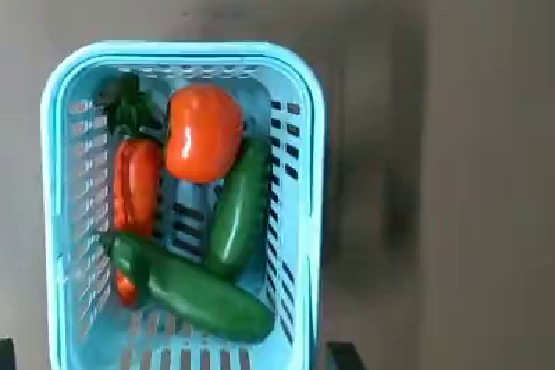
Operator: Could you tell me whether the cucumber near 209,302 would fit into a gap 60 millimetres wide? (Y/N)
Robot: Y
Operator: Report the longest visible dimension of the cucumber near 209,302. (Unit: mm)
Robot: 166
Operator: Could you tell me whether the tomato near 206,114 would fit into a gap 30 millimetres wide? (Y/N)
Robot: N
Operator: please estimate depth for the basket
(Unit: mm)
Robot: 451
